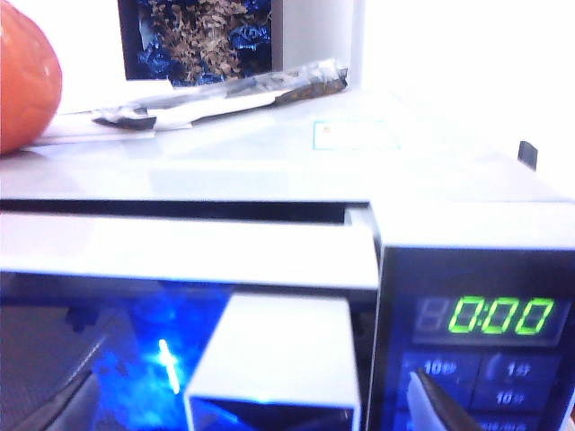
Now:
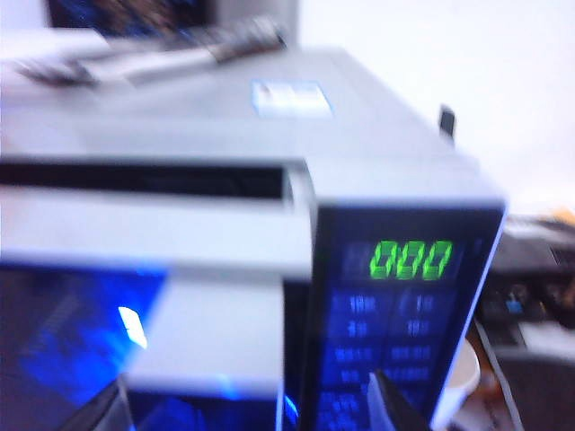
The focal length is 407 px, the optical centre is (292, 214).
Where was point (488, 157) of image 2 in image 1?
out of view
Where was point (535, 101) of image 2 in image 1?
out of view
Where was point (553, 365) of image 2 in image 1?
out of view
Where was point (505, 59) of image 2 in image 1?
out of view
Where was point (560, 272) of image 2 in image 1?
out of view
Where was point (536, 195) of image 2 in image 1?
out of view
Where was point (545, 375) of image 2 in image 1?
out of view
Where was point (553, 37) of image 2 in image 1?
out of view
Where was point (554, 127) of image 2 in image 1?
out of view
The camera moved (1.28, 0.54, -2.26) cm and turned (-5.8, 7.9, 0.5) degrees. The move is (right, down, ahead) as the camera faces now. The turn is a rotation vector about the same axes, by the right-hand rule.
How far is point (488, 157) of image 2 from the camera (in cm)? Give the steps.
Same point in image 1: out of view, so can't triangulate
Estimated depth ≈ 66.1 cm
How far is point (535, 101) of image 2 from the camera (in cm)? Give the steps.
Same point in image 1: out of view, so can't triangulate
Estimated depth ≈ 61.7 cm
